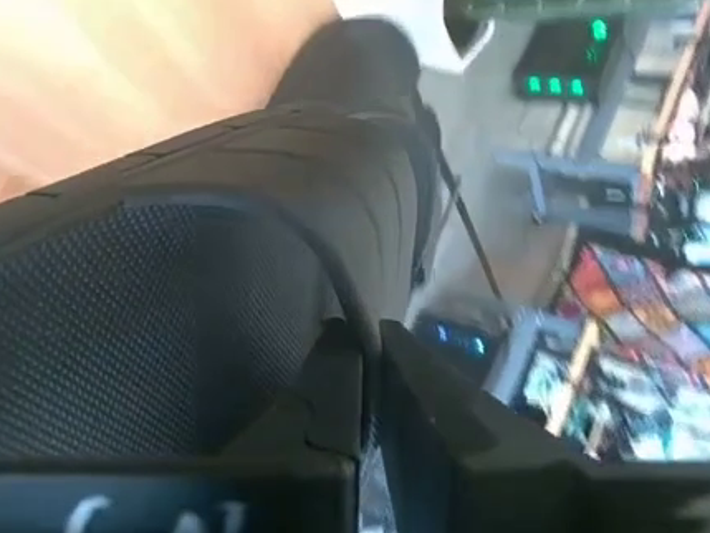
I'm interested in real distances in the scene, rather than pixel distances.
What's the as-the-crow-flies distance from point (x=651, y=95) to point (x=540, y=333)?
5.1 feet
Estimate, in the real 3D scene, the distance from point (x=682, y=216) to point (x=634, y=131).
2.2 feet
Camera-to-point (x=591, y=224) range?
11.8 feet
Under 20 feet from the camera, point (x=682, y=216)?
yes
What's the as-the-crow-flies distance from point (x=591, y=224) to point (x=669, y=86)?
2.9 feet
